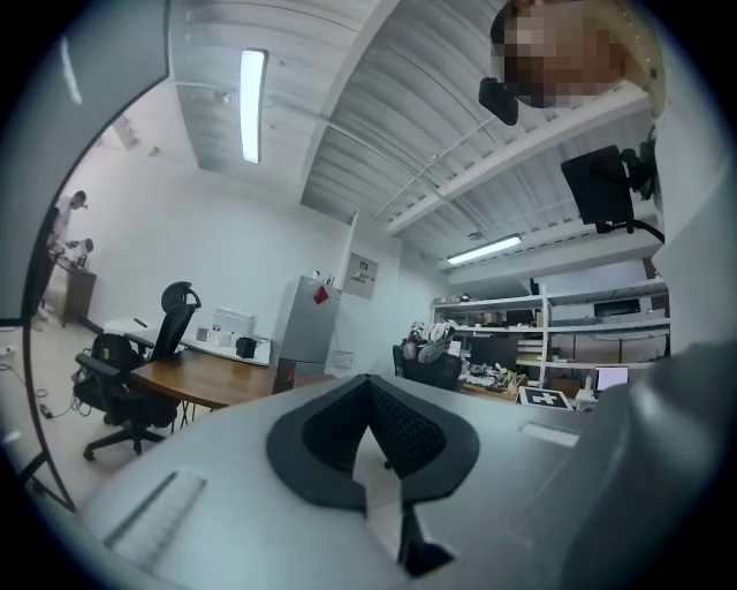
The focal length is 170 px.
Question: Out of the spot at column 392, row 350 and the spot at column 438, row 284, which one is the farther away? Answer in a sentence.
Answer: Between the spot at column 438, row 284 and the spot at column 392, row 350, the one that lies farther from the camera is the spot at column 438, row 284.

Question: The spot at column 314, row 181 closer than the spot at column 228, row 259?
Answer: No

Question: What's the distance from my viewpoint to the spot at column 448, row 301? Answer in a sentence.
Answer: The distance from the camera to the spot at column 448, row 301 is 3.23 m.

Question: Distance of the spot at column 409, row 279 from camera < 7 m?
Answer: Yes

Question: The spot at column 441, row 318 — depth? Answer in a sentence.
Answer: The spot at column 441, row 318 has a depth from the camera of 3.57 m.

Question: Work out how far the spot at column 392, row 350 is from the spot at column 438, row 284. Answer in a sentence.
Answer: Between the spot at column 392, row 350 and the spot at column 438, row 284, the distance is 1.95 m.

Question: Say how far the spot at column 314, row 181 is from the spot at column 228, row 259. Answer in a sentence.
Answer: Going straight from the spot at column 314, row 181 to the spot at column 228, row 259 covers 1.60 m.

